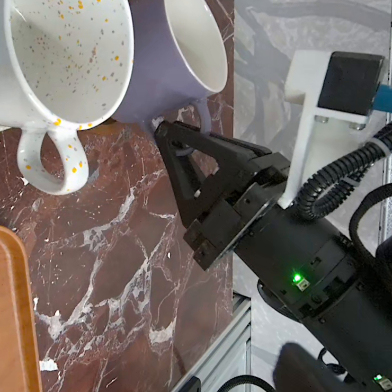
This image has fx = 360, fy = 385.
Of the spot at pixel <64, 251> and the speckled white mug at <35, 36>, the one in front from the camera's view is the speckled white mug at <35, 36>.
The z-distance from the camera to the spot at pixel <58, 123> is 16.2cm.
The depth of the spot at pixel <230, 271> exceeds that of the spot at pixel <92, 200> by 32.4cm.
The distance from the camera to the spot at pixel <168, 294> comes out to 47.9cm.
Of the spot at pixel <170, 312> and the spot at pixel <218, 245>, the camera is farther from the spot at pixel <170, 312>.
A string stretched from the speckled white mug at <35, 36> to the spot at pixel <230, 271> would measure 50.9cm.
